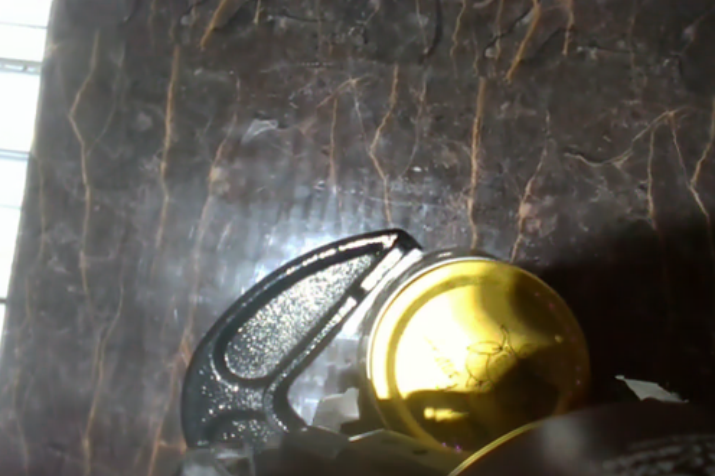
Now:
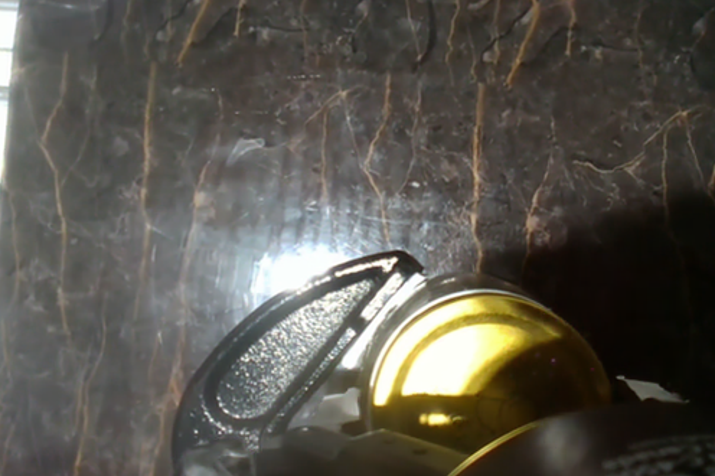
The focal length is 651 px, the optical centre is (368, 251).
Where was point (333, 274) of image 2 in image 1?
[337, 248]
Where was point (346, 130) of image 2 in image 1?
[355, 116]
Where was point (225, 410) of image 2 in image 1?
[232, 370]
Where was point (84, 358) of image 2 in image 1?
[101, 317]
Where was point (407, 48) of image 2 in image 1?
[414, 41]
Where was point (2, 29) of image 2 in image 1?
[37, 8]
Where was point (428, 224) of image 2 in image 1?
[428, 206]
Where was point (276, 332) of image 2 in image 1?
[281, 299]
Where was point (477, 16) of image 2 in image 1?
[481, 15]
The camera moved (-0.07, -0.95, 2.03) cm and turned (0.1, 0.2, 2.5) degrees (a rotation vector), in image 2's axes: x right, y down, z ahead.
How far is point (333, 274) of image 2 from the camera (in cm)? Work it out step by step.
Same point in image 1: (337, 248)
Lens distortion: small
Without the rotation = (337, 248) rotated by (-0.1, -0.2, -2.5) degrees = (335, 251)
Shift in y = 251 - 274 = -23 px
Pixels from centre = 251 - 251 = 0 px
Depth = (focal length × move down - pixels from centre × move ahead) / shift = (651 × (-0.95) - 0 × 2.03) / (-23) = (-618.45 - 0) / (-23) = -618.45 / (-23) = 26.9 cm
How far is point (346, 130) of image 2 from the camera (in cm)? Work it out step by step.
Same point in image 1: (355, 116)
Lens distortion: small
Without the rotation = (355, 116) rotated by (-0.1, -0.2, -2.5) degrees = (347, 118)
Shift in y = 118 - 130 = -12 px
Pixels from centre = 118 - 251 = -133 px
Depth = (focal length × move down - pixels from centre × move ahead) / shift = (651 × (-0.95) - (-133) × 2.03) / (-12) = (-618.45 - (-269.99)) / (-12) = -348.46 / (-12) = 29.0 cm
